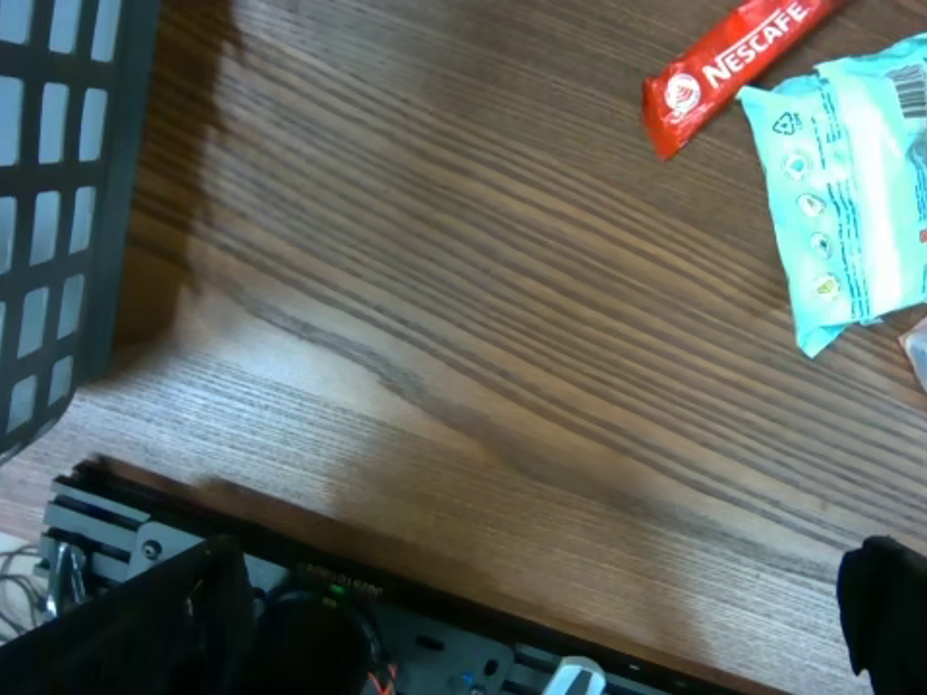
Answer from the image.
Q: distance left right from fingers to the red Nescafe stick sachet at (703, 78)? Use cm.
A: 6.4 to the right
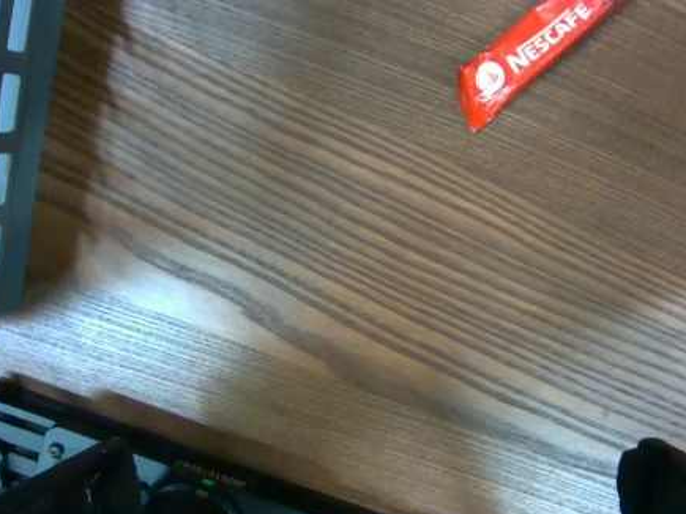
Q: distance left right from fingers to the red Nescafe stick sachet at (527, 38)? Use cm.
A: 7.3 to the right
